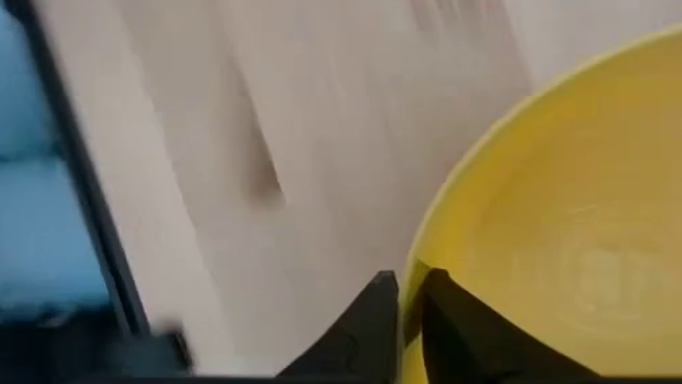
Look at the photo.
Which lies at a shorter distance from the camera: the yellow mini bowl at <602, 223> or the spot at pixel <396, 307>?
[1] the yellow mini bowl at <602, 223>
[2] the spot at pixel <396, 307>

[2]

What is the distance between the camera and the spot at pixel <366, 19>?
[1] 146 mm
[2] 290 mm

[1]

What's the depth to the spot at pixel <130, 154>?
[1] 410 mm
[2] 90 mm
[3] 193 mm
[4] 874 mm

[3]

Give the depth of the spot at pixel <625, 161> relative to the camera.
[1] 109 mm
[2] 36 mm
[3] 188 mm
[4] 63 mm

[1]

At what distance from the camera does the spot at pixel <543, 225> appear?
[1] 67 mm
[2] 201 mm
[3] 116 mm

[3]

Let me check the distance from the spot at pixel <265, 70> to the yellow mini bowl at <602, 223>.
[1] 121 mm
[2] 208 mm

[1]

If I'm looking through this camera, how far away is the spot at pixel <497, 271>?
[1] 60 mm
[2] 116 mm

[2]

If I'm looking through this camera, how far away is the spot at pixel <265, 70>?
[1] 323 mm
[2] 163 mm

[2]

